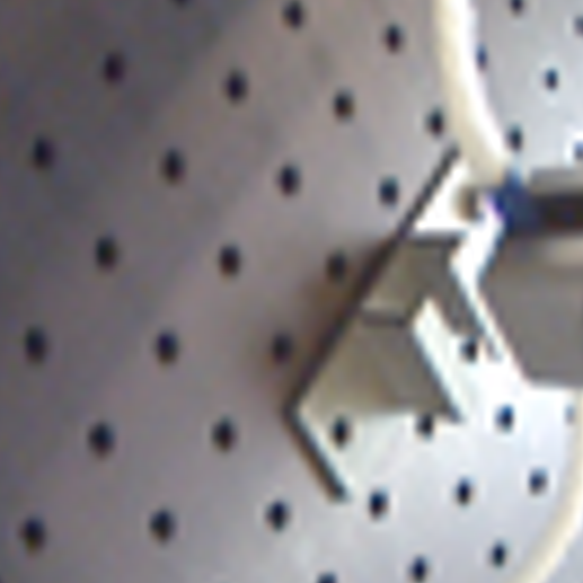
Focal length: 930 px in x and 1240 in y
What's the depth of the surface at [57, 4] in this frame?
It's 21.6cm away.

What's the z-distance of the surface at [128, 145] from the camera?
I'd say 22.8cm.

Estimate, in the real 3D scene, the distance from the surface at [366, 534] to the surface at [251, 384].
Estimated: 5.3cm.

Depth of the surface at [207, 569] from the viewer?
24.3cm.

